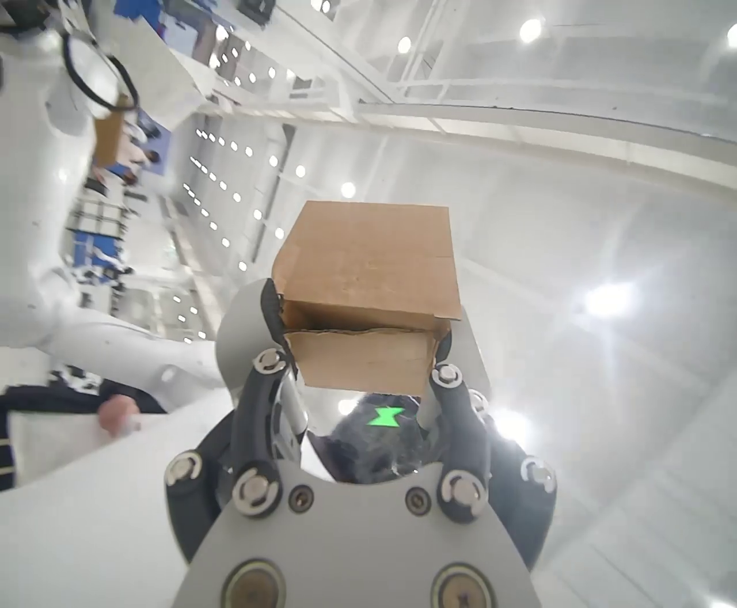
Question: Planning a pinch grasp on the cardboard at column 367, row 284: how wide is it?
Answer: Roughly 7.1 cm

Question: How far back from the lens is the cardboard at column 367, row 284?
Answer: Roughly 11.4 cm

